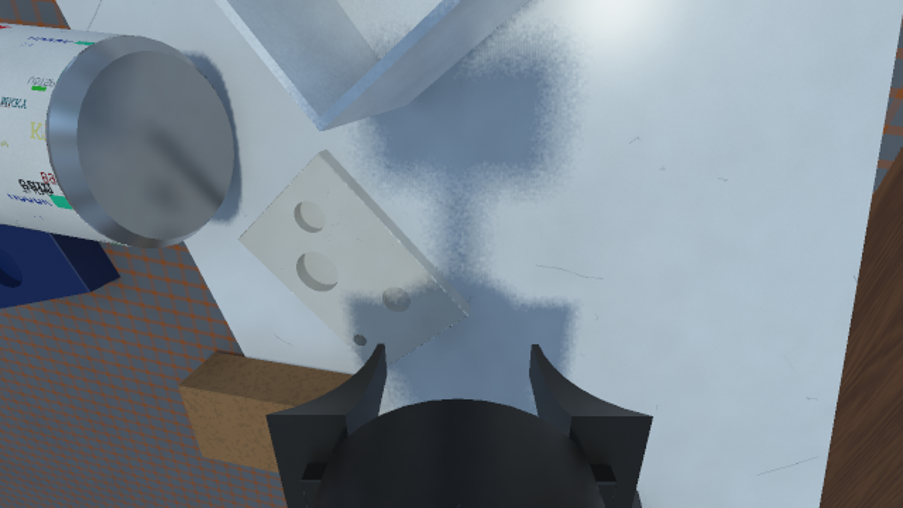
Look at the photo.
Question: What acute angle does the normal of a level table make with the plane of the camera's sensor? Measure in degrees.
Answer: 63

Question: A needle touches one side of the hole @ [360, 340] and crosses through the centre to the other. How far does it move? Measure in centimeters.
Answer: 0.7

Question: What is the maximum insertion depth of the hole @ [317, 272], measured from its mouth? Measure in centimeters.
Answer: 0.7

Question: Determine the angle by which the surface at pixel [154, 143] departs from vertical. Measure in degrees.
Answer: 0

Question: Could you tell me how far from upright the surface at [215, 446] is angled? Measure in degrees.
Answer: 90

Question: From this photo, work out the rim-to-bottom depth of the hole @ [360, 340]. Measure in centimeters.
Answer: 0.5

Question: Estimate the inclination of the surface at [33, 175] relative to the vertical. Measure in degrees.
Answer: 89

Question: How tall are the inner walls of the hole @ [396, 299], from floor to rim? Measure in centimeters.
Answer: 0.5

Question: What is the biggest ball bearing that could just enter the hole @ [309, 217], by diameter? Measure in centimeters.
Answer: 1.5

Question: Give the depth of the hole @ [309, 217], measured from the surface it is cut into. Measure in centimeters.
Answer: 0.6

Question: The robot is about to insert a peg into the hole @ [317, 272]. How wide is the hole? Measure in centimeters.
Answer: 2.2

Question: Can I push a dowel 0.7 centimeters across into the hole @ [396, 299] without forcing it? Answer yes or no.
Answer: Yes

